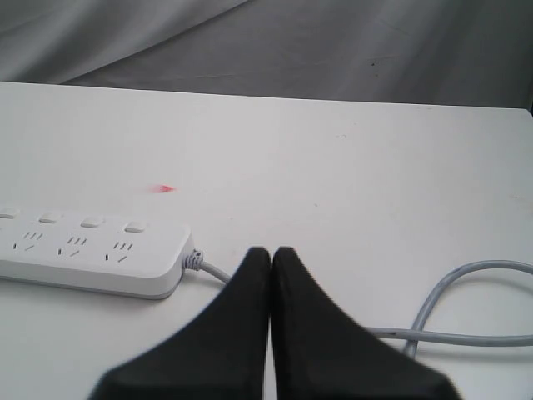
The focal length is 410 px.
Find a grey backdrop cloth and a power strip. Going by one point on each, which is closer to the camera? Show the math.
Grey backdrop cloth: at (431, 52), depth ≈ 113.1 cm
Power strip: at (101, 253), depth ≈ 34.2 cm
Compare the depths: 34.2 < 113.1
Closer to the camera: power strip
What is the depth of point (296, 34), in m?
1.147
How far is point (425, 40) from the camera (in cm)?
111.8
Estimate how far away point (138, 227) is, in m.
0.366
